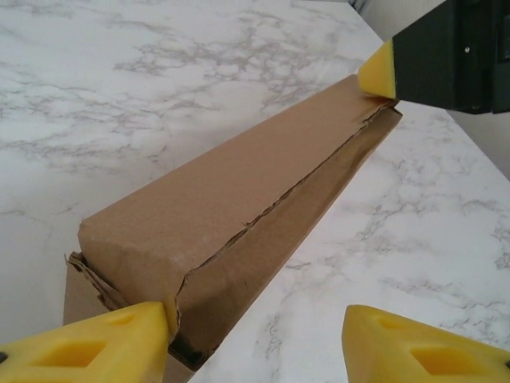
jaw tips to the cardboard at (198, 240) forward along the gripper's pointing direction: 2 cm.
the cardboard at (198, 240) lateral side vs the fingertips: Left.
